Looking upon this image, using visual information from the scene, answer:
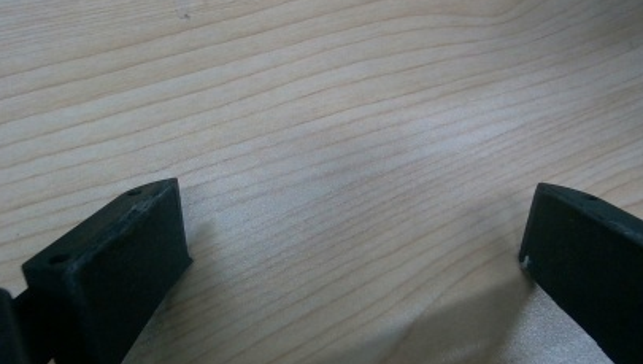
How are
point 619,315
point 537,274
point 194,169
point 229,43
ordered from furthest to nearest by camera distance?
point 229,43, point 194,169, point 537,274, point 619,315

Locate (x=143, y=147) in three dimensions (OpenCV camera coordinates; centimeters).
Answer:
(-5.9, -1.2, 11.3)

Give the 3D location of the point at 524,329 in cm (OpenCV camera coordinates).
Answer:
(5.5, 4.0, 9.2)

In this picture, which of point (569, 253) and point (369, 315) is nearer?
point (569, 253)

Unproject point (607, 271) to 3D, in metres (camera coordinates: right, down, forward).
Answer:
(0.054, 0.017, 0.065)

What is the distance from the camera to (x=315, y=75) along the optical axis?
0.125 metres

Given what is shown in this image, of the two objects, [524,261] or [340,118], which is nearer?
[524,261]

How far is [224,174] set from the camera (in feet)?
0.359

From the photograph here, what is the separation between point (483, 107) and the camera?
0.121 meters

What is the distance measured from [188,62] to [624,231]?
134mm

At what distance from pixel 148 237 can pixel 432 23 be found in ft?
0.416

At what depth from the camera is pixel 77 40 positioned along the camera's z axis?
13.0cm

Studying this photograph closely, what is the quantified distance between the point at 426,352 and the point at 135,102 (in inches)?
4.77

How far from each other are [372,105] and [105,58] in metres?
0.101

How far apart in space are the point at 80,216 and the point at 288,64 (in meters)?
0.085

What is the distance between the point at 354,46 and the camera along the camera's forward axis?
0.130 m

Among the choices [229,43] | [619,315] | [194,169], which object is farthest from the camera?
[229,43]

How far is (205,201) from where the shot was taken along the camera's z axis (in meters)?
0.106

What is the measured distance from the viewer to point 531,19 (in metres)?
0.137

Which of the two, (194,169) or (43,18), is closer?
(194,169)

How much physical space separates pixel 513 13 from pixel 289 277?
13.4 cm

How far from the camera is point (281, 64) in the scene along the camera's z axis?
0.127 m

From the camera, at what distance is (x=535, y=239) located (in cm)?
8.2
